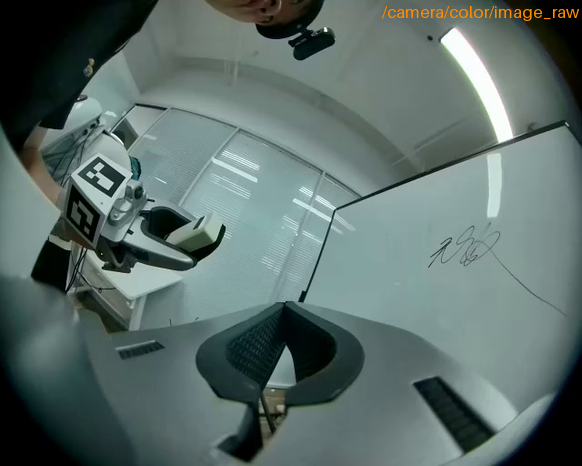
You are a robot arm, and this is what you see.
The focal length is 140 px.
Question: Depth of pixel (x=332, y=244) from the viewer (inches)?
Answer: Around 29.5 inches

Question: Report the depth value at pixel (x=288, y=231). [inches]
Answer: Around 43.7 inches

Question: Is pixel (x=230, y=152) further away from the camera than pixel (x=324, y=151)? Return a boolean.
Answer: False

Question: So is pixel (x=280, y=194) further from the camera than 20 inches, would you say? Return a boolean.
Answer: True

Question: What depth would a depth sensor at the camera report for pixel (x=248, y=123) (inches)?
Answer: Around 45.7 inches

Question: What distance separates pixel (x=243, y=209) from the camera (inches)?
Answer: Around 40.8 inches

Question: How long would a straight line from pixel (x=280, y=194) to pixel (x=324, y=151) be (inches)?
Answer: Around 29.3 inches

